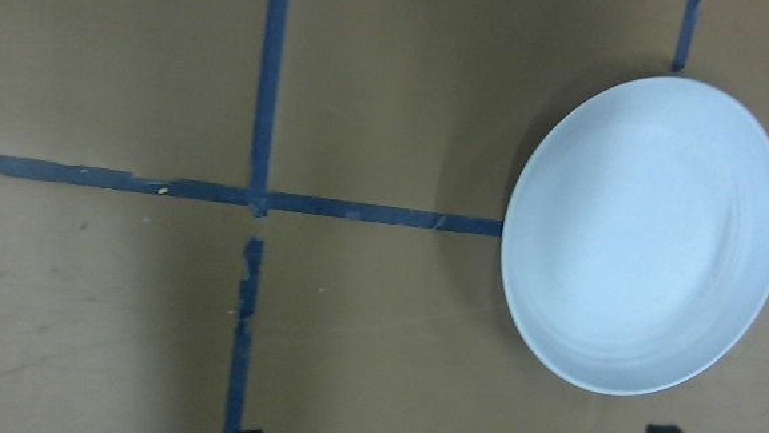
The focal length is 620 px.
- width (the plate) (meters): 0.206
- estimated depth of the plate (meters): 0.409
